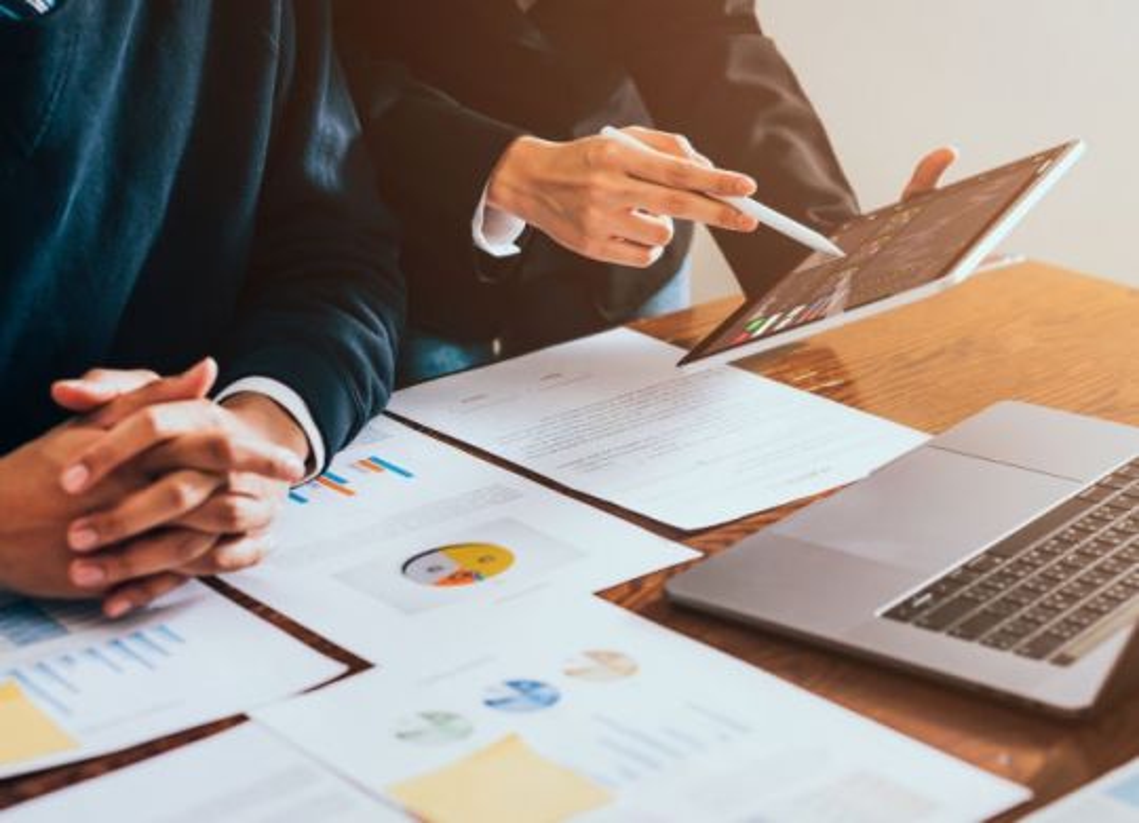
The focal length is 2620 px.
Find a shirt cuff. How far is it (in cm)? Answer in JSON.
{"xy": [287, 406], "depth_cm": 154.4}
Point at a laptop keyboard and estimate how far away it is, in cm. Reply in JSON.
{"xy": [1045, 579], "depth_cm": 136.1}
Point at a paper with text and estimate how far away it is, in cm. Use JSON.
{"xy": [657, 427], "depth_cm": 165.4}
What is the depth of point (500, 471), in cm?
158.1
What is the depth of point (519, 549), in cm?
146.6
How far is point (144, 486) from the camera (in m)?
1.429
